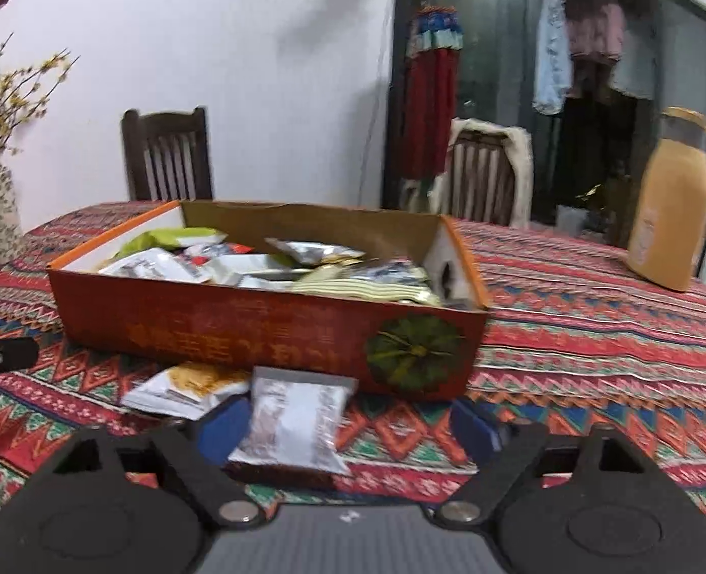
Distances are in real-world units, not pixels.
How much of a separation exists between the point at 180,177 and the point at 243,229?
811 millimetres

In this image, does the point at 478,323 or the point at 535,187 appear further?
the point at 535,187

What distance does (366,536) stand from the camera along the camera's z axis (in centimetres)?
4.8

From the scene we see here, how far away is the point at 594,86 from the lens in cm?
240.6

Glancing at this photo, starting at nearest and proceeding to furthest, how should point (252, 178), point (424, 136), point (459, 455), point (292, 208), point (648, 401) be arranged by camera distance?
point (459, 455), point (648, 401), point (292, 208), point (424, 136), point (252, 178)

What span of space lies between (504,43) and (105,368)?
88.23 inches

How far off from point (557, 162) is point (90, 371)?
12.375 feet

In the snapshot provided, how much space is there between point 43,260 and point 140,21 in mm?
772

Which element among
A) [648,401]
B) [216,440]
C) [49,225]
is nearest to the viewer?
[216,440]

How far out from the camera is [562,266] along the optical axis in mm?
502

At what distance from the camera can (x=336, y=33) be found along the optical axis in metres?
1.64

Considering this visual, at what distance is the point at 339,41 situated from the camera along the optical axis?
165.8cm

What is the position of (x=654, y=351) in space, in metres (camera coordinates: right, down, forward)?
(0.315, 0.061, 0.297)

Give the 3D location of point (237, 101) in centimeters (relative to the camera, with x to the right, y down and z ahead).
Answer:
(-48.8, -79.8, 142.1)

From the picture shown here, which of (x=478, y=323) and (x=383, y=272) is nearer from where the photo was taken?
(x=478, y=323)

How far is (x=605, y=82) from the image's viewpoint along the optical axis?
227.2cm

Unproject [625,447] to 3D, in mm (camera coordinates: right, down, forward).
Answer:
(65, 37, 66)

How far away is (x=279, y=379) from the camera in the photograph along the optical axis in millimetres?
219

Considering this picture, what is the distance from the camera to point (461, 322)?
20.5 centimetres

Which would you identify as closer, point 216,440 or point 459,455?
point 216,440

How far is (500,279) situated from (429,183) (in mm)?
1183

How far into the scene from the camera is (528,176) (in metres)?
1.50

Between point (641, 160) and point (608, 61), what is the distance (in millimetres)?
1317
